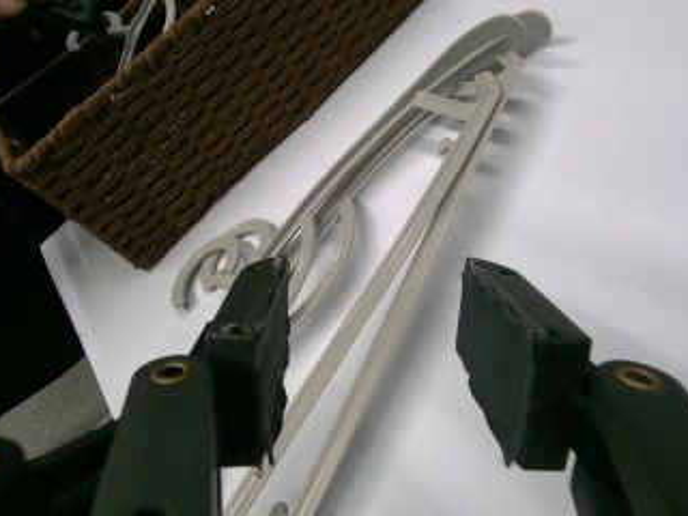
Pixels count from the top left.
Query: Please give distance of the spot at pixel [364, 22] from the spot at pixel [628, 138]. Use millimeters.
Result: 250 millimetres
Query: Tell me how far into the scene the spot at pixel [628, 138] sits, measured from the camera. Use millimeters.
Result: 242 millimetres
Query: Of the spot at pixel [72, 224] and the spot at pixel [448, 304], which sits deeper in the scene?
Result: the spot at pixel [72, 224]
Query: Is the spot at pixel [130, 349] more than 150 millimetres from where the picture was taken? (yes/no)
Result: yes
Query: Seen from the camera, which is farther off, the spot at pixel [364, 22] or the spot at pixel [78, 50]?
Result: the spot at pixel [78, 50]
